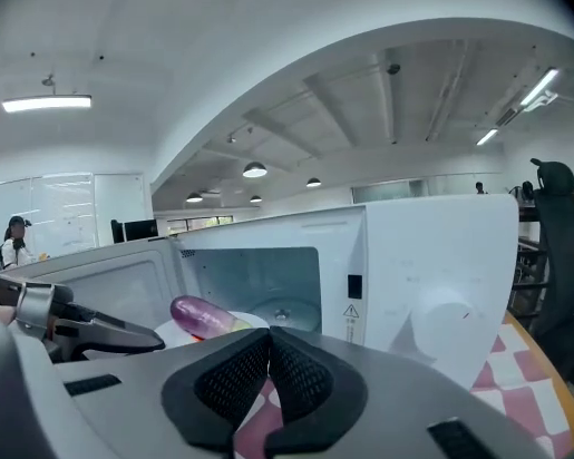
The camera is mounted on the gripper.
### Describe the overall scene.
A gripper is in front of an open white microwave on a table with a checked cloth, and a purple eggplant-like object sits near the microwave's opening. Another robotic gripper is at the left. Behind them is a large white room with ceiling lights and a person at the far left.

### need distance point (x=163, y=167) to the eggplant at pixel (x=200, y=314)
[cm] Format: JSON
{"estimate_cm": 317.0}

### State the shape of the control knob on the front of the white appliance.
Round

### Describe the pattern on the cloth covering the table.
It has a checkered pattern of pinkish-red and white squares.

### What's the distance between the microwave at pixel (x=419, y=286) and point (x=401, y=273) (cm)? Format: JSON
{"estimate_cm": 1.5}

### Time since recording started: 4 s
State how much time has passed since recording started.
4 s

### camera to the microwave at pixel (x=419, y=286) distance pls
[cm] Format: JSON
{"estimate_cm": 9.1}

